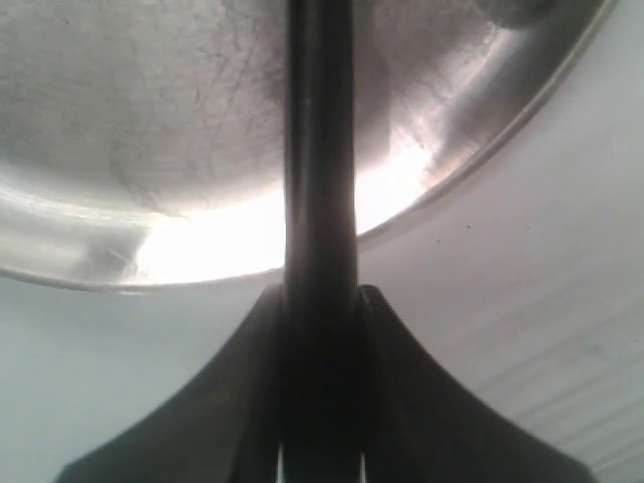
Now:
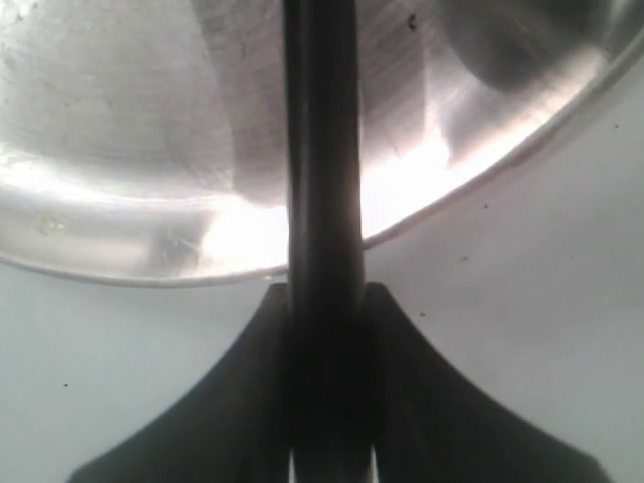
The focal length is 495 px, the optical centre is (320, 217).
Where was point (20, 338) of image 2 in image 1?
out of view
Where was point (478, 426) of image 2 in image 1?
on the gripper
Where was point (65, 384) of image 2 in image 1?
out of view
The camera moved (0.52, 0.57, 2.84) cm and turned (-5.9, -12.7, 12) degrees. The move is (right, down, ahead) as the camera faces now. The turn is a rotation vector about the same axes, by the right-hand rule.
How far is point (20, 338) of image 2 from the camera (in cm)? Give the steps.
In image 1: out of view, so can't triangulate
Depth ≈ 17.1 cm
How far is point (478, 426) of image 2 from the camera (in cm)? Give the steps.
In image 1: it moves with the camera, so can't triangulate
Depth ≈ 6.7 cm
